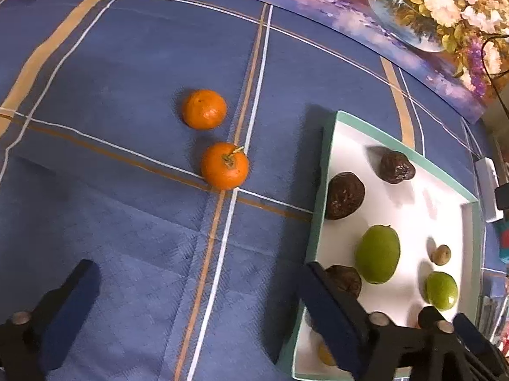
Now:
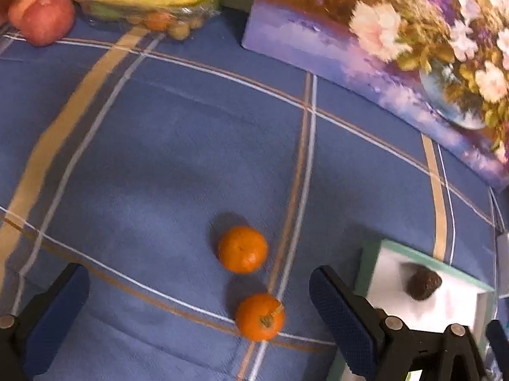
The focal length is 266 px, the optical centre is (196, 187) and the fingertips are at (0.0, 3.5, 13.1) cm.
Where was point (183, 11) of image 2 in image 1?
out of view
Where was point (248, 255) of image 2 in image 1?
[208, 108]
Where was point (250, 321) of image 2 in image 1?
[213, 163]
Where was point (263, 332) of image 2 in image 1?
[228, 174]
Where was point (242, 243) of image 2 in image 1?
[201, 96]
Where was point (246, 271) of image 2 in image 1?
[208, 127]
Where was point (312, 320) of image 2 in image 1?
[281, 184]
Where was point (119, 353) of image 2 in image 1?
[88, 211]
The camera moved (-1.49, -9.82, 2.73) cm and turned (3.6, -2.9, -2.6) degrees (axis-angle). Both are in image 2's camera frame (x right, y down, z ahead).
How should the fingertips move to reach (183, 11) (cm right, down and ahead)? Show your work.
In image 1: out of view, so can't triangulate
Depth ≈ 25.7 cm
Right of the camera ≈ -1.5 cm
Down from the camera ≈ -20.3 cm
From the fingertips = (right, down, depth) - fingertips = (-1.5, -20.3, 25.7) - (0.0, 3.5, 13.1) = (-1.5, -23.8, 12.6) cm
If I closed now, would that point be between the fingertips? no
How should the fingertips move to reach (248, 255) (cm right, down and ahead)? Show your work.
In image 1: (208, 108)
Lens distortion: small
Corrected for the turn = (208, 108) rotated by (-3.6, 2.9, 2.6) degrees = (224, 127)
Shift in y = 127 - 255 = -128 px
Pixels from centre = 127 - 187 = -60 px
Depth = (focal length * move down - pixels from centre * move ahead) / shift = (266 * (-9.82) - (-60) * 2.73) / (-128) = (-2612.12 - (-163.8)) / (-128) = -2448.32 / (-128) = 19.1 cm
Right of the camera ≈ 3.9 cm
Down from the camera ≈ 5.1 cm
From the fingertips = (right, down, depth) - fingertips = (3.9, 5.1, 19.1) - (0.0, 3.5, 13.1) = (3.9, 1.6, 6.0) cm
If I closed now, would that point be between the fingertips? no
